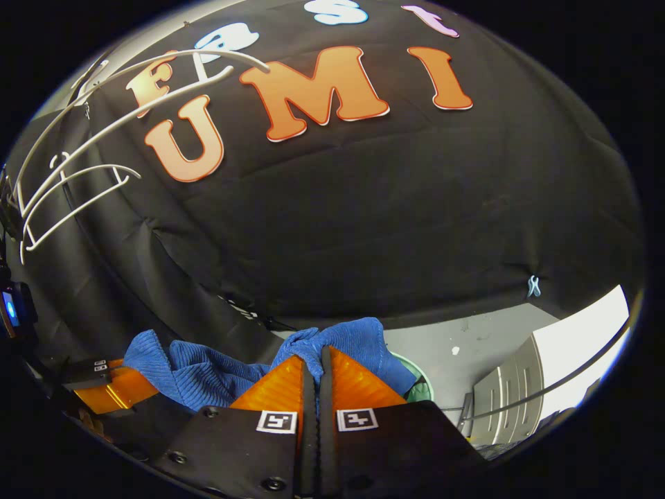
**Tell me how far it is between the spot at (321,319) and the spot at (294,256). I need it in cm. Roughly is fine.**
About 48 centimetres

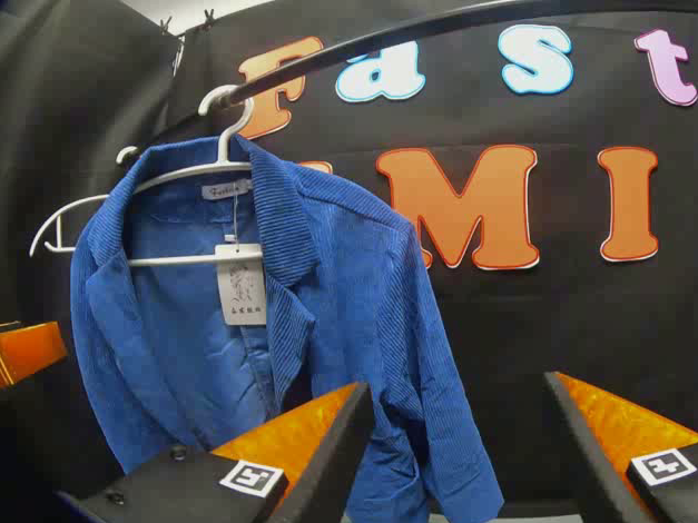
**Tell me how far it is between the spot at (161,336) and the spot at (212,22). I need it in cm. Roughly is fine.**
About 119 centimetres

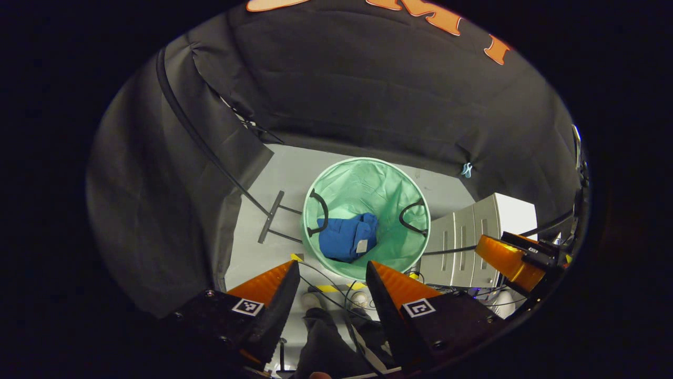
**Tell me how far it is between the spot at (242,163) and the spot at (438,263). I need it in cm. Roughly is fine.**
About 111 centimetres

